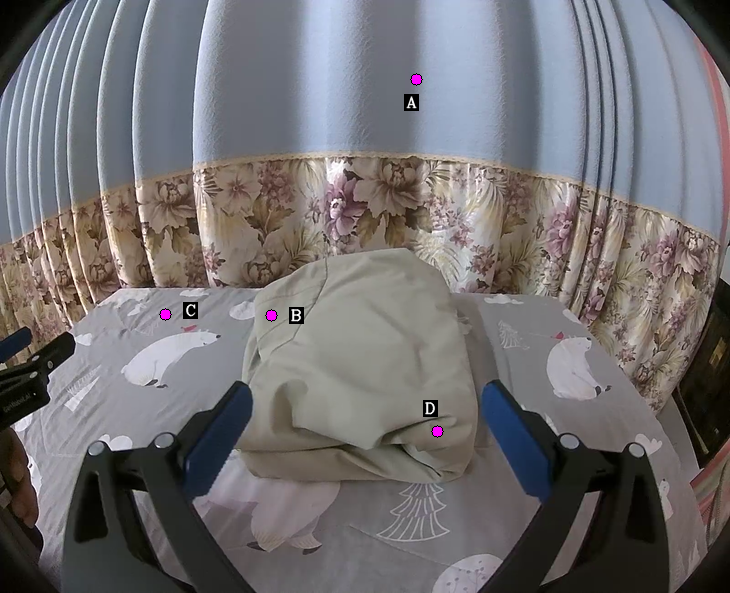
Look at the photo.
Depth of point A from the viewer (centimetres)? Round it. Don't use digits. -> Forty centimetres
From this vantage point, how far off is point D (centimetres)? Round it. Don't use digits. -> Seventeen centimetres
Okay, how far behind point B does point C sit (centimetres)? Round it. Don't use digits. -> Twelve centimetres
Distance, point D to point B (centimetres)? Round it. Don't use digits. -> Twenty-two centimetres
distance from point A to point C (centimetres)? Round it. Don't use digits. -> Sixty-four centimetres
